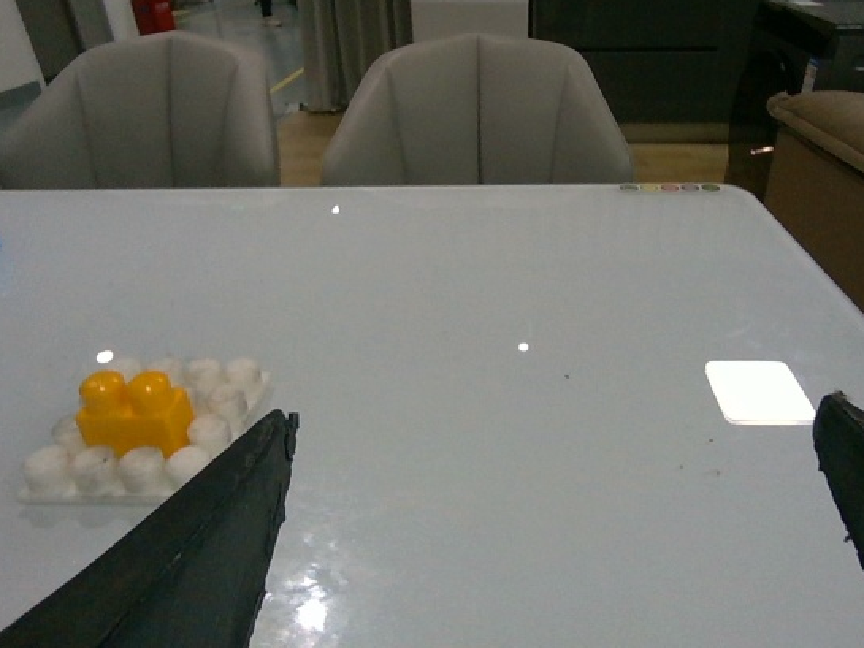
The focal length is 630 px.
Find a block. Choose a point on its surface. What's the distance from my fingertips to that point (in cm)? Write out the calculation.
Where the fingertips would meet: pixel (525, 417), depth ≈ 10.0 cm
Block: pixel (135, 415), depth ≈ 41.4 cm
Forward = object depth - fingertip depth = 41.4 - 10.0 = 31.4 cm
Right of the fingertips ≈ -23.3 cm
Down from the fingertips ≈ 7.1 cm
Distance = √(forward² + right² + down²) = √(31.4² + (-23.3)² + 7.1²) = 39.7 cm
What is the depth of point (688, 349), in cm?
55.9
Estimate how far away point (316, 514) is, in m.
0.403
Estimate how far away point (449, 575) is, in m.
0.366
